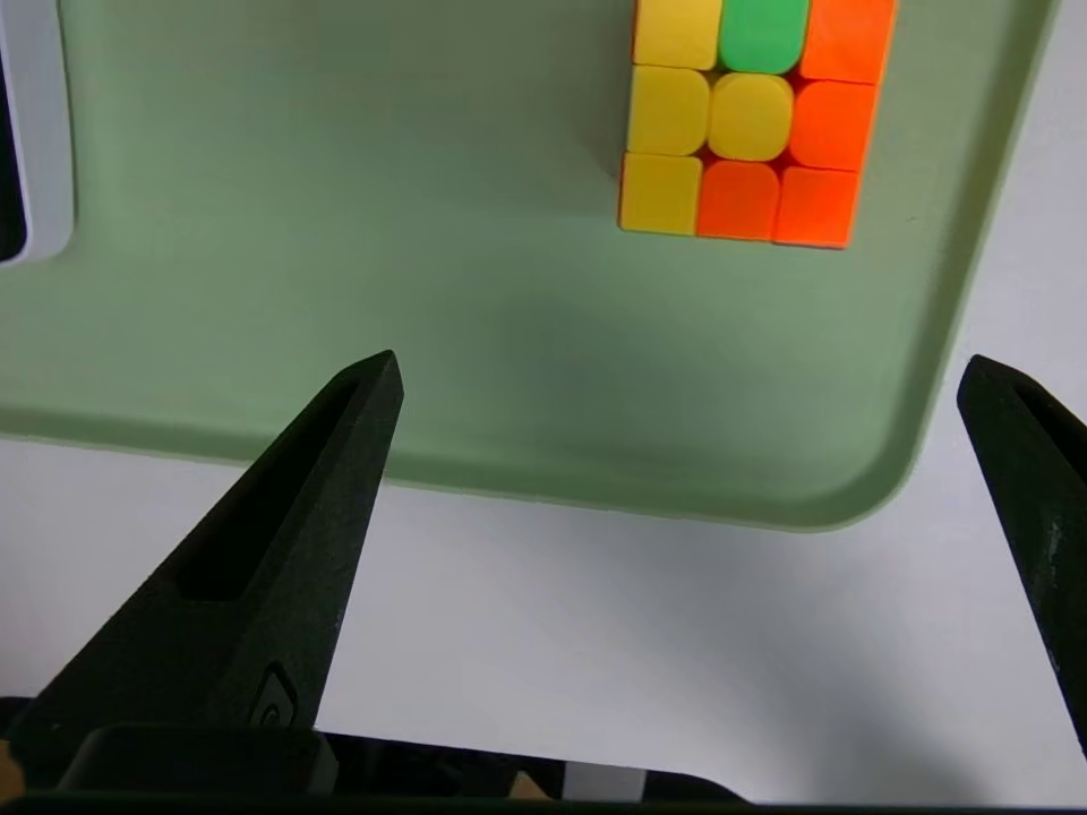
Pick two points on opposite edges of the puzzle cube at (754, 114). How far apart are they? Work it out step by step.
Real size ≈ 5.6 cm
Edge pixels: (630, 103), (872, 125)
Apparent size = √((872 - 630)² + (125 - 103)²) = 243 px
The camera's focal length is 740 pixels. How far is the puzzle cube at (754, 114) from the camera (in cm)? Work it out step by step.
Depth = focal length × real size / apparent size = 740 × 5.6 / 243 = 17.1 cm
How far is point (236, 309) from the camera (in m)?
0.249
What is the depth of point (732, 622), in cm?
29.3
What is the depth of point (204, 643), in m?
0.067
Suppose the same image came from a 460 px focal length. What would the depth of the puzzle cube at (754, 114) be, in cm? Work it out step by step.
Depth = focal length × real size / apparent size = 460 × 5.6 / 243 = 10.6 cm
